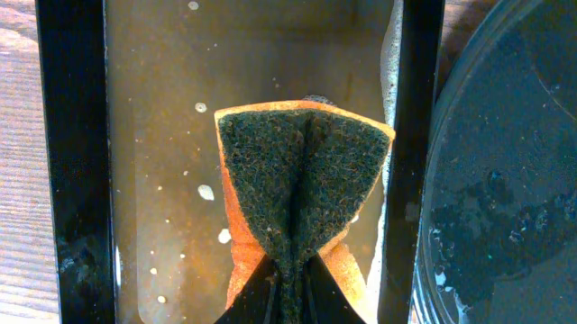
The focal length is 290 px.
Prompt: At what distance from the camera does the sponge at (302, 181) appear?
Response: about 9.2 centimeters

Prompt: i need the depth for the pan at (163, 135)
Response: about 17.8 centimeters

Prompt: Depth to pixel (23, 296), please.
Response: about 20.0 centimeters

Prompt: Tell me how far it is between the pan at (163, 135) and the sponge at (302, 181).
Response: about 12.1 centimeters

Prompt: What depth would a depth sensor at the camera report for pixel (131, 249)?
Response: about 18.9 centimeters

